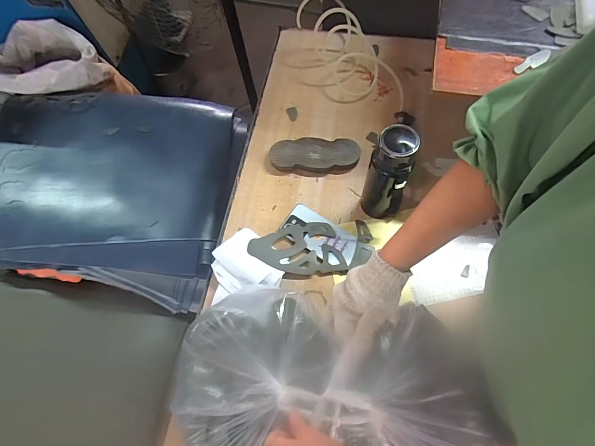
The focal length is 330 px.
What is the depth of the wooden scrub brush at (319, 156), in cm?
74.1
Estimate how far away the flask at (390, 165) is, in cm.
61.0
